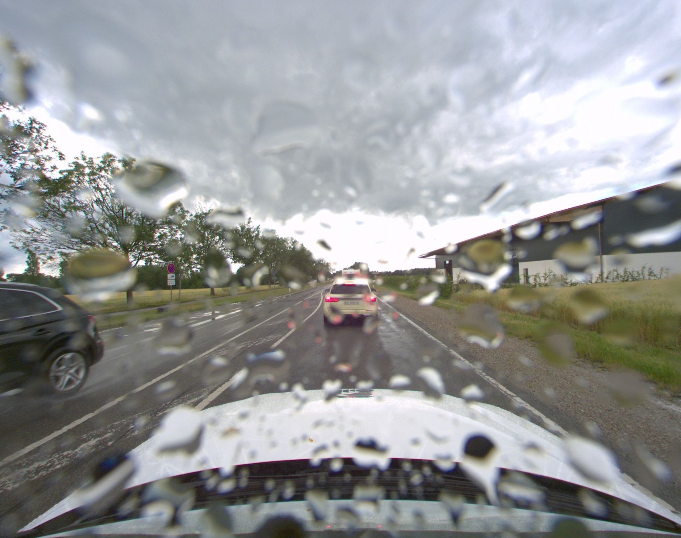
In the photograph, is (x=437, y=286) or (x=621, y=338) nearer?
(x=621, y=338)

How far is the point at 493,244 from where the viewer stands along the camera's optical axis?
49874mm

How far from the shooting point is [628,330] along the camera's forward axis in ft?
25.5

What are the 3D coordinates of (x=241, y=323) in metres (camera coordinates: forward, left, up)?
(10.84, 3.59, -1.96)

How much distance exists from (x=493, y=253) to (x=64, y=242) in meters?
54.3

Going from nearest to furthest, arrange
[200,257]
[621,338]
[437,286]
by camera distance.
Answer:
[621,338] < [437,286] < [200,257]

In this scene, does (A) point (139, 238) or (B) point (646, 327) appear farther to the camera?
(A) point (139, 238)

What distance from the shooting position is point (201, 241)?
3525 centimetres

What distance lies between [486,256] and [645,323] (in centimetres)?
4892

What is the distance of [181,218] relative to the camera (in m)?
23.6

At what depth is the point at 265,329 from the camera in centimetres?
916

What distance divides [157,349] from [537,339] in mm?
8619

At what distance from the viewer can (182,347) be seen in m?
7.11

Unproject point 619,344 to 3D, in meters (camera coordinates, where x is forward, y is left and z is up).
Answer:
(6.64, -6.32, -1.70)

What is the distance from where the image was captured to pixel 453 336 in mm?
7688

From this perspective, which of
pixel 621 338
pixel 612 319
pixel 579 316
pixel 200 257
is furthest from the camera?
pixel 200 257

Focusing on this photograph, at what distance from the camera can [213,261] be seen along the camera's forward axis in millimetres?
43069

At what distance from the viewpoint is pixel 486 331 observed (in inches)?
366

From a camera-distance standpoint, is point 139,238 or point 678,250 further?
point 678,250

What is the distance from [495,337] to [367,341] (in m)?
3.51

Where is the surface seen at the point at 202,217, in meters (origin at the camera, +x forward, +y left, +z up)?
(38.49, 17.48, 6.39)

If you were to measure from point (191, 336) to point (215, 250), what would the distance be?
29.3m

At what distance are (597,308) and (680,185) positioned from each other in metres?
31.9
